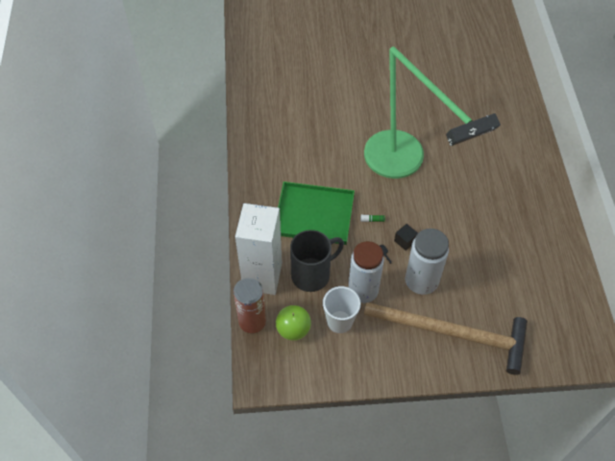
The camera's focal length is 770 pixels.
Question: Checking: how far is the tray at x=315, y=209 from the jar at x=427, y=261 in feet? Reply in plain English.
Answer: 1 foot or so.

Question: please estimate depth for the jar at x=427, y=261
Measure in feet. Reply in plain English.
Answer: Estimated at 5 feet.

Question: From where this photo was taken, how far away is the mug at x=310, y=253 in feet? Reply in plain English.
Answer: Roughly 5 feet.

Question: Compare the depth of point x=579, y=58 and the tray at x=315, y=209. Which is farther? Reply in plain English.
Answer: It would be point x=579, y=58.

